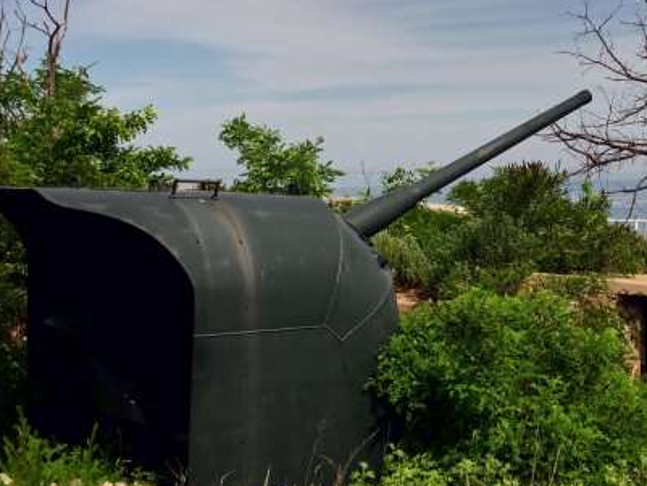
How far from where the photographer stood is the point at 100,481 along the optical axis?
12.1ft

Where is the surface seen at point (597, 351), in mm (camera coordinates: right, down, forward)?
(1738, 687, 5101)

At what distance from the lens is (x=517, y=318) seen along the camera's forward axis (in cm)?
538

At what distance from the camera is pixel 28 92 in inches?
450

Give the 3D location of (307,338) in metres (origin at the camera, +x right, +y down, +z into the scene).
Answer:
(-0.09, 0.52, 4.55)

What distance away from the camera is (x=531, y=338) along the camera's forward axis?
531 cm

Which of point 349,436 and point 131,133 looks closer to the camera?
point 349,436

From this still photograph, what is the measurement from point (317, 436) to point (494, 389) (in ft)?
3.56

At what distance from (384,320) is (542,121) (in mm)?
3366

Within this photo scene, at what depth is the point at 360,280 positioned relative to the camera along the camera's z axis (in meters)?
4.92

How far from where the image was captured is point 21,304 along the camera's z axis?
7.06m

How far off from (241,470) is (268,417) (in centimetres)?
30

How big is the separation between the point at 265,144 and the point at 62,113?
12.4 ft

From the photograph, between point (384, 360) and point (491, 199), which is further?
point (491, 199)

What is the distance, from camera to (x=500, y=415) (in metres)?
4.79

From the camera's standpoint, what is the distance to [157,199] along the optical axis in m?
4.45

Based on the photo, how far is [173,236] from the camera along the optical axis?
415 cm

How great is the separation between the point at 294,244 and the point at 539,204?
7.55 metres

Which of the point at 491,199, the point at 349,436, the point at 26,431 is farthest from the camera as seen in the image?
the point at 491,199

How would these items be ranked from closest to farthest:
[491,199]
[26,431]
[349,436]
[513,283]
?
[26,431] < [349,436] < [513,283] < [491,199]

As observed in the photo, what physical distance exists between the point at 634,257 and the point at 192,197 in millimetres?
8838

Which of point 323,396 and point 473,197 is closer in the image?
point 323,396

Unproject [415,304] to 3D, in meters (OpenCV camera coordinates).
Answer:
(1.14, 0.76, 10.23)
